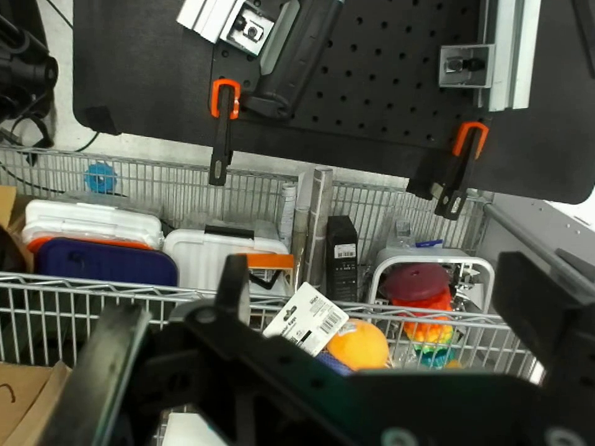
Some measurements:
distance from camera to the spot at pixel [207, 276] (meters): 1.054
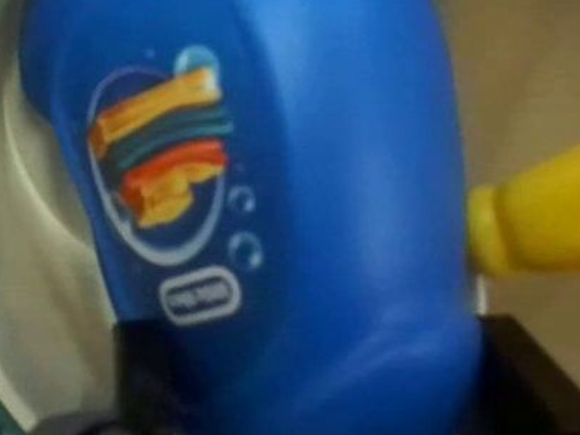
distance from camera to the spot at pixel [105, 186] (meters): 0.156
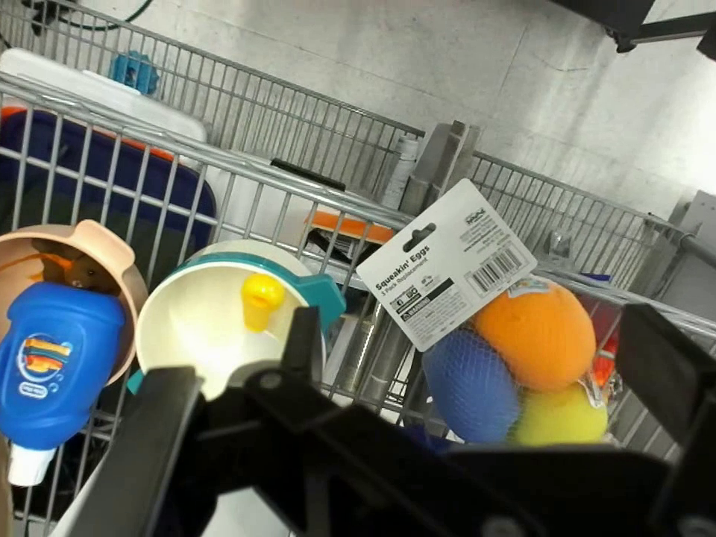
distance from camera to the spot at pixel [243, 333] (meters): 0.377
